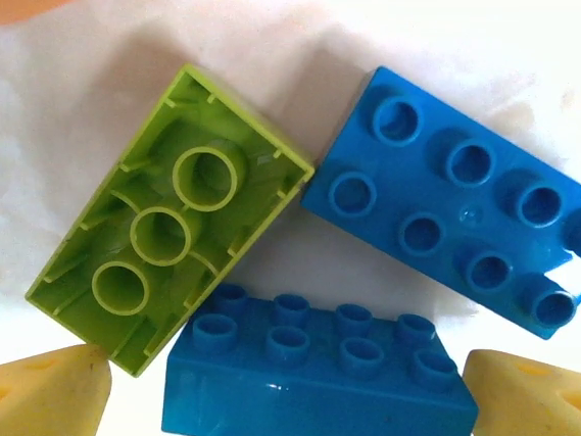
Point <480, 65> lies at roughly 3.7 inches from the camera.
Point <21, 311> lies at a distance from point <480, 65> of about 5.5 inches.
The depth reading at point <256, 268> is 4.3 inches.
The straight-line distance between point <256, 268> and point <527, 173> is 2.6 inches.
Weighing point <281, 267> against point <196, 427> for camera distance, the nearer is point <196, 427>.
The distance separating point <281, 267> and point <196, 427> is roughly 1.7 inches.
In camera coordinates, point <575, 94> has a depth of 3.7 inches.
